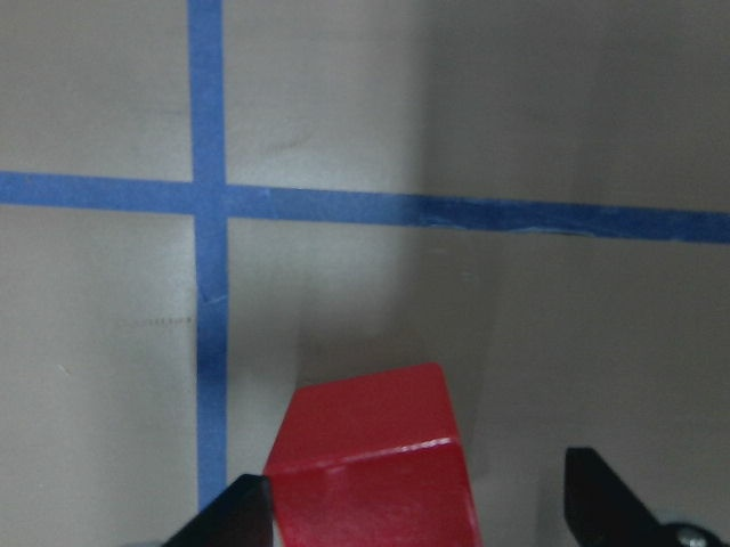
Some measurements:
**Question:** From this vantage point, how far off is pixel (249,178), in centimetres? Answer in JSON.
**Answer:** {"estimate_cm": 16.1}

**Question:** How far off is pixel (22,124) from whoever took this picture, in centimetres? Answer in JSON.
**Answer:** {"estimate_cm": 15.6}

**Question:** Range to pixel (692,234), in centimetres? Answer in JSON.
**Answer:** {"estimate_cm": 16.5}

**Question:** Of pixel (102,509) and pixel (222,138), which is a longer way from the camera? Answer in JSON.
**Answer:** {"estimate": "pixel (102,509)"}

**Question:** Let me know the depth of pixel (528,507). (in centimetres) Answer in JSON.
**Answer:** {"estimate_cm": 18.6}

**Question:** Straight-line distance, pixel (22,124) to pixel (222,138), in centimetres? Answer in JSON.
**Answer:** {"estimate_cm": 5.9}

